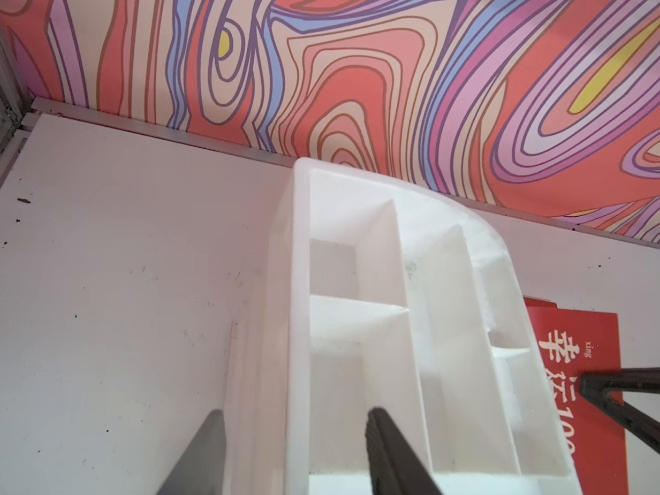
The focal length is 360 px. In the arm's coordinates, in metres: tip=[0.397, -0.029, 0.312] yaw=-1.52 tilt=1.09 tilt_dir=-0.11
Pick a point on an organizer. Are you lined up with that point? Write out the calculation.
Organizer: pixel (389, 320)
Spot straight below the gripper: (255, 448)
Gap right in the picture ~ 0.064 m
Gap up in the picture ~ 0.053 m
Picture right, in the arm's axes = (cos(yaw), sin(yaw)) = (cos(-1.52), sin(-1.52)) = (0.051, -0.999)
Picture up, in the arm's axes = (-sin(yaw), cos(yaw)) = (0.999, 0.051)
Move = gap right * picture right + gap up * picture up = 0.064 * (0.051, -0.999) + 0.053 * (0.999, 0.051) = (0.056, -0.061) m
Goal = tip + move = (0.397, -0.029) + (0.056, -0.061) = (0.453, -0.090) m
Length of the move = sqrt(0.056**2 + (-0.061)**2) = 0.083 m
Lined up (within 0.02 m)? 0.083 >= 0.02, so no
